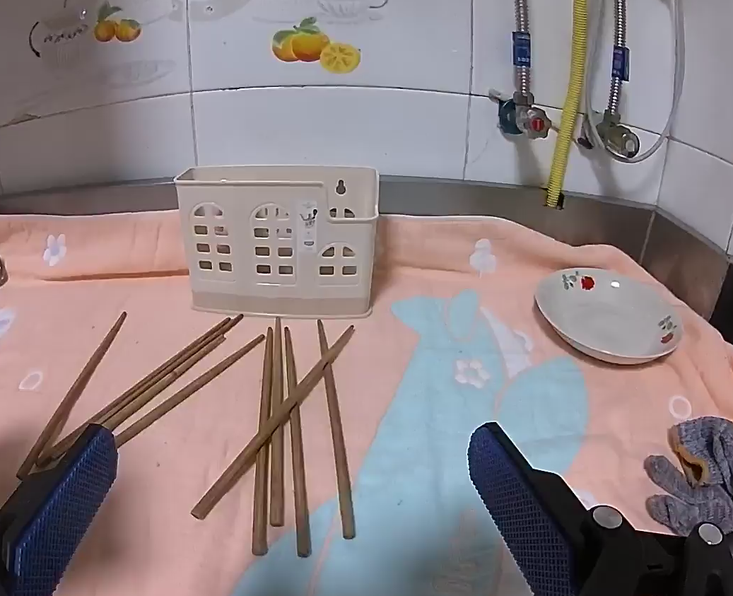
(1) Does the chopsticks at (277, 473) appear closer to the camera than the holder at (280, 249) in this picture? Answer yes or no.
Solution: yes
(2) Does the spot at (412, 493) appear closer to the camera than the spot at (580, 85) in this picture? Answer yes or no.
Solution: yes
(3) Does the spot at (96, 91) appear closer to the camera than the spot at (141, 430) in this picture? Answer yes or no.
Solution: no
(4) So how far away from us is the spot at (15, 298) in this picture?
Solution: ~429mm
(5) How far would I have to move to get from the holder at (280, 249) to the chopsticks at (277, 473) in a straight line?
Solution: ~212mm
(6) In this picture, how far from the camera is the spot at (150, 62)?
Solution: ~417mm
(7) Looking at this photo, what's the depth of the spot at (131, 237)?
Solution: ~474mm
